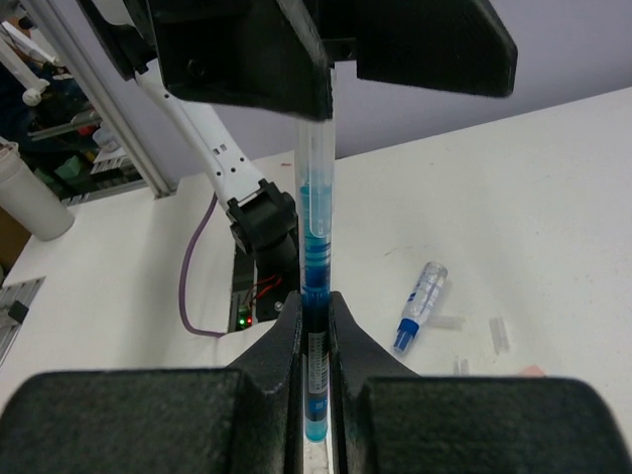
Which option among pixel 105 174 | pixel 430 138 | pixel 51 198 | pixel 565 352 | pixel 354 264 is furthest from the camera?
pixel 105 174

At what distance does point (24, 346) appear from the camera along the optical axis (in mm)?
634

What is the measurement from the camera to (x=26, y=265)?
2.569ft

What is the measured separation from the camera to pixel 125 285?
2.207 feet

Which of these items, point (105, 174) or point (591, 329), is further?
point (105, 174)

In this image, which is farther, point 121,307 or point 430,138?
point 430,138

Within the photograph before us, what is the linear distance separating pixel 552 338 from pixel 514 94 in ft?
1.669

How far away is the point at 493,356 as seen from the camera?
44.4 cm

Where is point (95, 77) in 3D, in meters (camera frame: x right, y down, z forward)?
(-0.362, -0.262, 0.652)

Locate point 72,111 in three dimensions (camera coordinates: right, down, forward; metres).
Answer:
(-0.819, -0.421, 1.335)

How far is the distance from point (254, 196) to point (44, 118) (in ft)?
4.019

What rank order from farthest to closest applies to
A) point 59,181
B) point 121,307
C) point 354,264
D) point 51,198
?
1. point 59,181
2. point 51,198
3. point 121,307
4. point 354,264

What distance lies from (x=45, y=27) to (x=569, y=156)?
0.832m

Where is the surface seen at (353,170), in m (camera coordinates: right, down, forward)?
(0.069, -0.123, 0.739)

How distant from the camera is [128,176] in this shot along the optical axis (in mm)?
1093

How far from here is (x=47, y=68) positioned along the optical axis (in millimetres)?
1285

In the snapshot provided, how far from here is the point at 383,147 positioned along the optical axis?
0.818 m

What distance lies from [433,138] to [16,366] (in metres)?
0.797

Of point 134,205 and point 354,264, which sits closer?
point 354,264

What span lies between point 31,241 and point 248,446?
0.991 meters

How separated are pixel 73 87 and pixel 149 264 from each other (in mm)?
995

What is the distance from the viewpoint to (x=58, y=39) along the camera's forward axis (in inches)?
23.82

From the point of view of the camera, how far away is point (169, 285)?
2.120 ft
